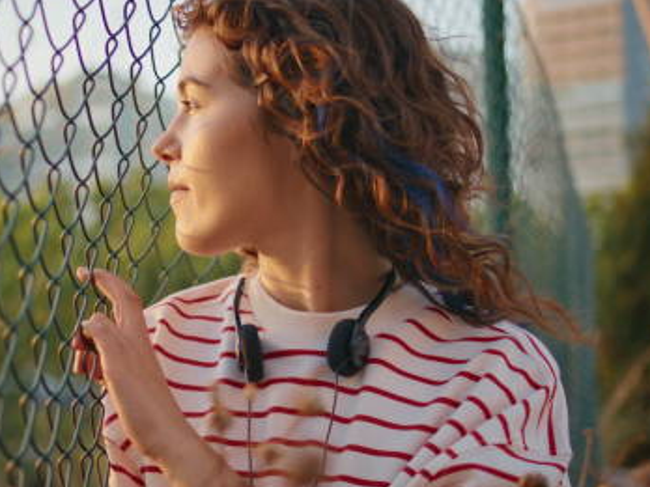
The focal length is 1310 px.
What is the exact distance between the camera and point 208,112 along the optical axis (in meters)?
1.70

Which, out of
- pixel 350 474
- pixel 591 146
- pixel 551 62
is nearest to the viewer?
pixel 350 474

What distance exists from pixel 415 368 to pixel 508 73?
2222 millimetres

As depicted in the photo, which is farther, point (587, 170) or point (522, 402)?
point (587, 170)

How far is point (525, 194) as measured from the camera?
4.39m

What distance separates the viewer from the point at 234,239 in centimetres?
170

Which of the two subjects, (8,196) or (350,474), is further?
(350,474)

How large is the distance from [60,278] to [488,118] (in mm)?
2103

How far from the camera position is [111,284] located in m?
1.59

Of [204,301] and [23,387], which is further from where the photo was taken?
[204,301]

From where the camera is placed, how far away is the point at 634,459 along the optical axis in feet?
47.9

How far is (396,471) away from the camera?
1594 mm

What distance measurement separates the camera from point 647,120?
25762mm

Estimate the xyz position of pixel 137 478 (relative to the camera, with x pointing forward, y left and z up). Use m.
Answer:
(1.71, 0.25, -0.31)

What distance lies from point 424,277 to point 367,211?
12 cm

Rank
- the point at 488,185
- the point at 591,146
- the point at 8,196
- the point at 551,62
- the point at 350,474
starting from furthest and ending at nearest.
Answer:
1. the point at 591,146
2. the point at 551,62
3. the point at 488,185
4. the point at 350,474
5. the point at 8,196

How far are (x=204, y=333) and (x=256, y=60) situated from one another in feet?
1.25

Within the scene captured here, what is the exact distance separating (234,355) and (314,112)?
34cm

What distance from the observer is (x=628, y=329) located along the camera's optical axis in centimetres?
2548

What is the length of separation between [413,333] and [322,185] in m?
0.23

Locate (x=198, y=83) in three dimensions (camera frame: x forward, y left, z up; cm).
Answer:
(173, 17, 21)

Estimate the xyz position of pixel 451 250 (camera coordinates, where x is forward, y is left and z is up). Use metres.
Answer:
(1.80, -0.17, -0.01)

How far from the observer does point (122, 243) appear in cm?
181
